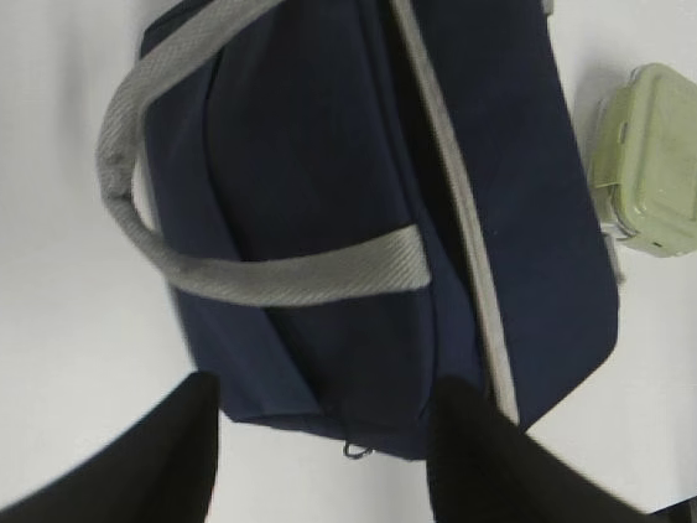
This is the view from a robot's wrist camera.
<question>Approach-axis distance from fingertips to the lunch bag at column 332, row 186, please. Give it in inches. Tell me briefly.</question>
<answer>5.1 in or so.</answer>
<question>Is the pointing axis of your fingers within 2 in of the lunch bag at column 332, row 186?</question>
<answer>Yes</answer>
